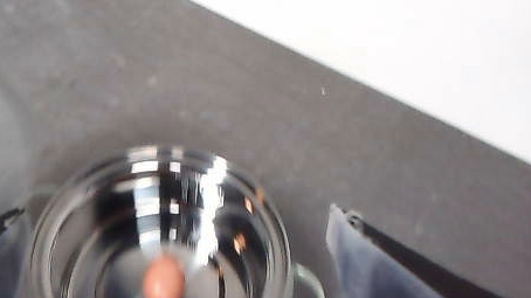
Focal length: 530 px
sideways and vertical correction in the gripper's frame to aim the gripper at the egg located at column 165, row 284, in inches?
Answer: 0.9 inches left / 10.0 inches down
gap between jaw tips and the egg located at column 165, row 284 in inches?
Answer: 15.3 inches
